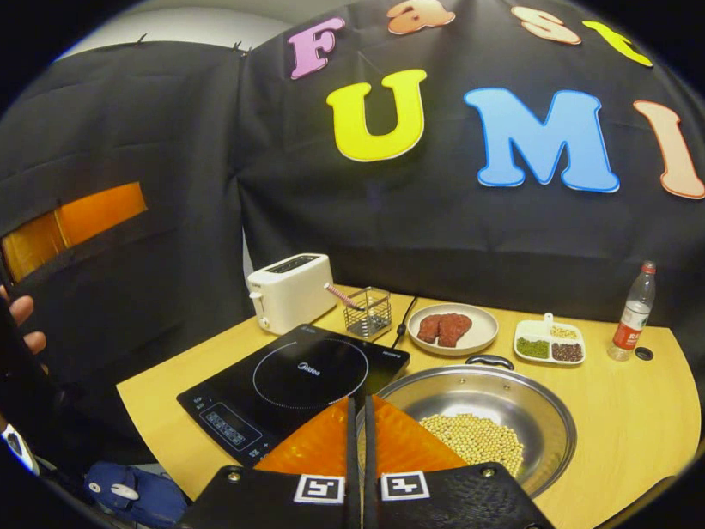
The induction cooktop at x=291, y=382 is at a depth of 37.5 centimetres.
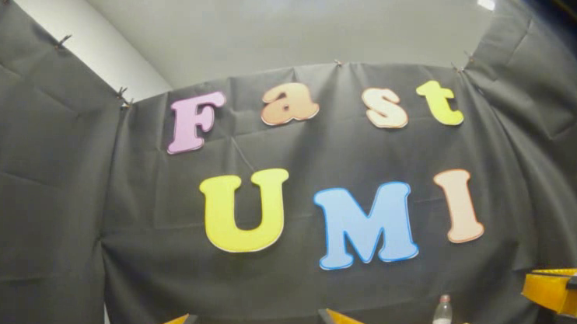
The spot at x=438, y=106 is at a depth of 107.9 centimetres.
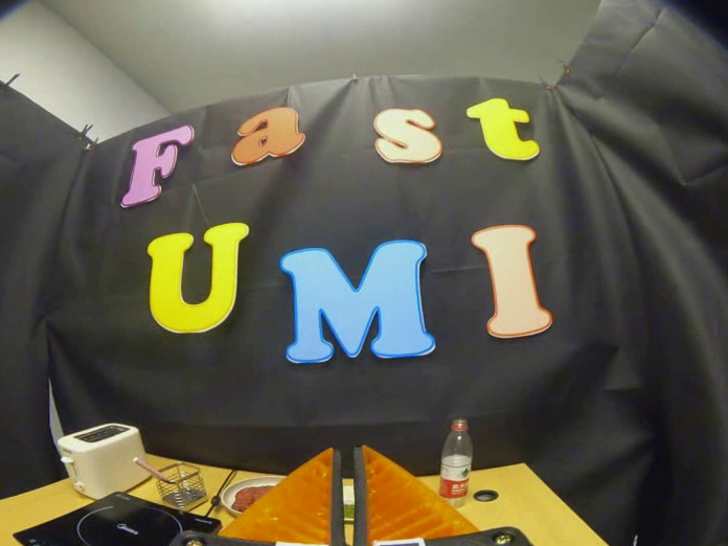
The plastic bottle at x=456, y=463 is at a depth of 51.6 centimetres.
